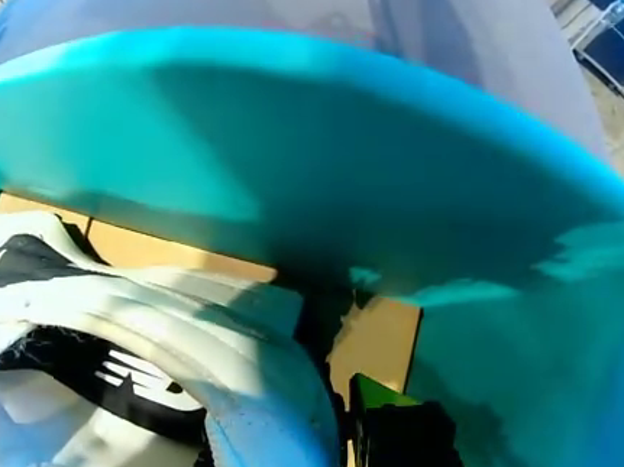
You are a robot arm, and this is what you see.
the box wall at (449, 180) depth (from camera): 47 millimeters
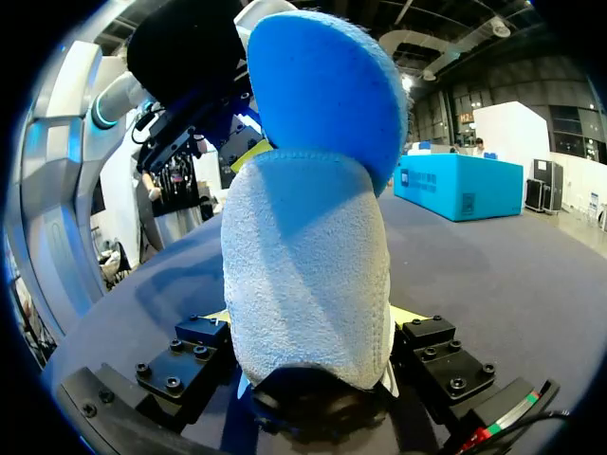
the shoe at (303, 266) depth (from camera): 59 millimeters
